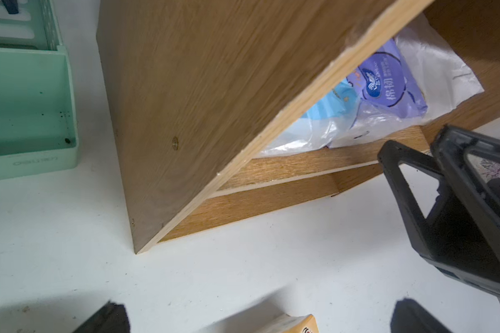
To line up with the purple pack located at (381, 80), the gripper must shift right.
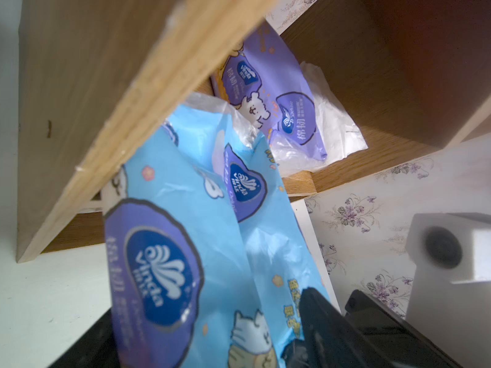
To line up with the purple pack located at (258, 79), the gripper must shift right.
